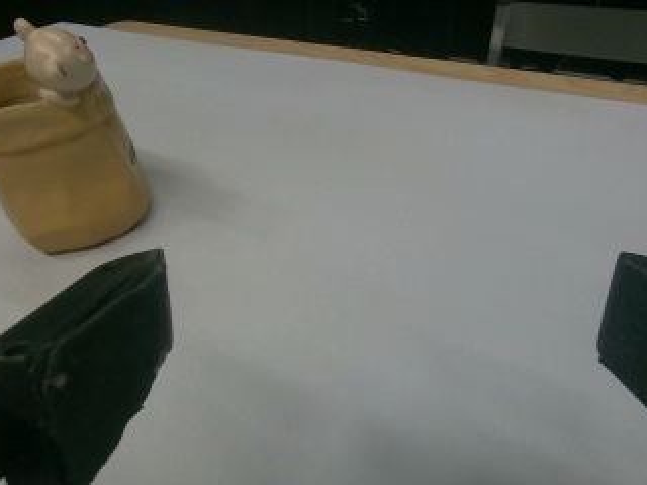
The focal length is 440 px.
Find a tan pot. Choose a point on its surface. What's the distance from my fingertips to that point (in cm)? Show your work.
Where the fingertips would meet: pixel (373, 267), depth: about 11.2 cm
Tan pot: pixel (55, 150), depth: about 20.0 cm
Ahead = object depth - fingertip depth = 20.0 - 11.2 = 8.8 cm
Right of the fingertips: about -13.9 cm
Down from the fingertips: about -4.9 cm
Distance = sqrt(ahead^2 + right^2 + down^2) = sqrt(8.8^2 + (-13.9)^2 + (-4.9)^2) = 17.2 cm
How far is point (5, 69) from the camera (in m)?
0.23
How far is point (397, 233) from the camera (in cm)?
23.4
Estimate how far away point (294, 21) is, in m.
1.53
